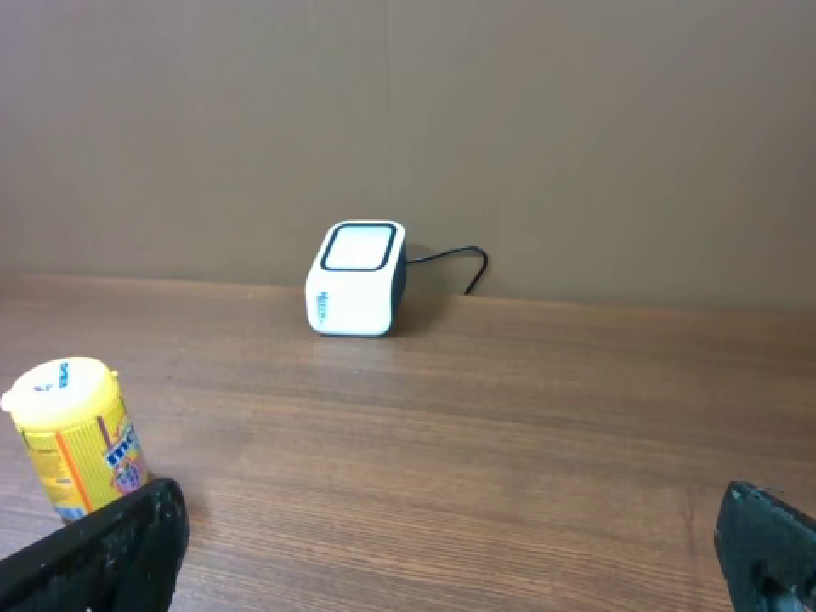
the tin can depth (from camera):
31.5 centimeters
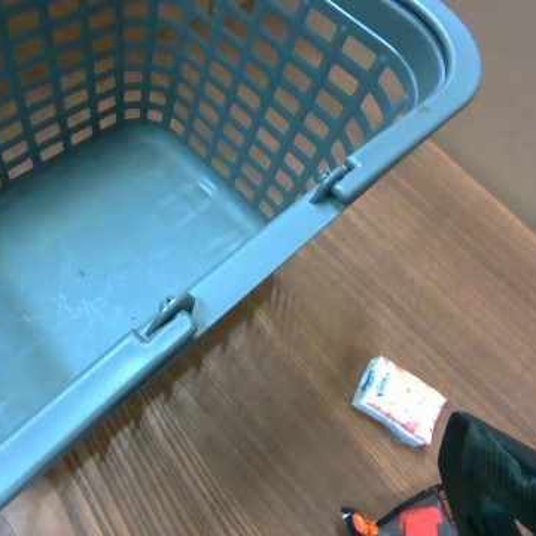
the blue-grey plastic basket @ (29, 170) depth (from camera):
47.1 centimeters
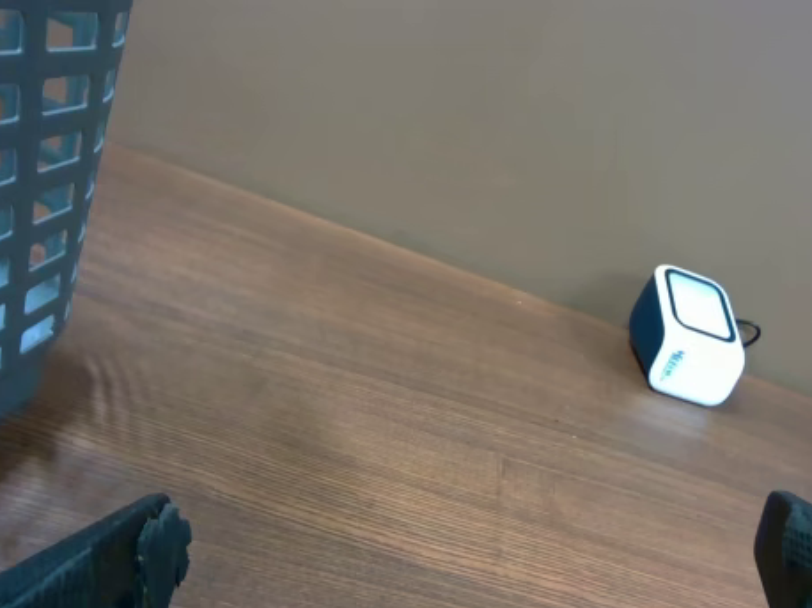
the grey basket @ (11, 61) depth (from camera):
18.5 centimeters
